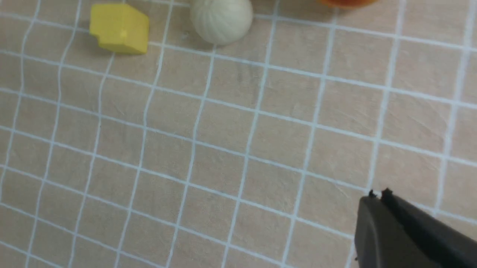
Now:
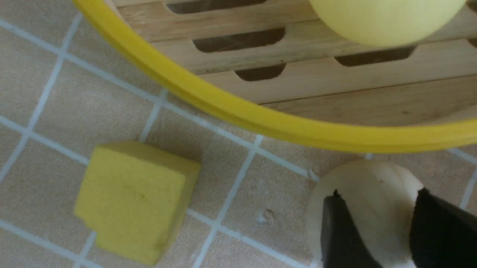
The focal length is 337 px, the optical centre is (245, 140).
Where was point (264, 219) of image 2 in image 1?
[184, 36]
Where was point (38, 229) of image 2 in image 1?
[86, 70]
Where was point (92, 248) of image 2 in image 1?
[110, 72]
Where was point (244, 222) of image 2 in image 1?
[176, 39]
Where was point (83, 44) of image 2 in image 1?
out of view
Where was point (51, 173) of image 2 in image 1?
[86, 43]
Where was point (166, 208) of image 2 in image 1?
[121, 19]
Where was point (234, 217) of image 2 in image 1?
[170, 39]
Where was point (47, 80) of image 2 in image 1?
out of view
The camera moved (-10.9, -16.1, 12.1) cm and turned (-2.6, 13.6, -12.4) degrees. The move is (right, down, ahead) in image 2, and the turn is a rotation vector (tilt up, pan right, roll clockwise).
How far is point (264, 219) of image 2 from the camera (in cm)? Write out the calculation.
Match in image 1: (184, 36)
Lens distortion: small
Without the rotation = (184, 36) rotated by (2.6, -13.6, 12.4) degrees = (123, -9)
Parallax in y = -9 - 219 = -228 px
Pixels from centre = -9 - 140 = -149 px
Depth = (focal length * move down - pixels from centre * move ahead) / parallax = (337 * (-16.1) - (-149) * 12.1) / (-228) = (-5425.7 - (-1802.9)) / (-228) = -3622.8 / (-228) = 15.9 cm
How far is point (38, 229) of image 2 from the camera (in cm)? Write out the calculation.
Match in image 1: (86, 70)
Lens distortion: small
Without the rotation = (86, 70) rotated by (2.6, -13.6, 12.4) degrees = (-4, -6)
Parallax in y = -6 - 229 = -235 px
Pixels from centre = -6 - 140 = -146 px
Depth = (focal length * move down - pixels from centre * move ahead) / parallax = (337 * (-16.1) - (-146) * 12.1) / (-235) = (-5425.7 - (-1766.6)) / (-235) = -3659.1 / (-235) = 15.6 cm
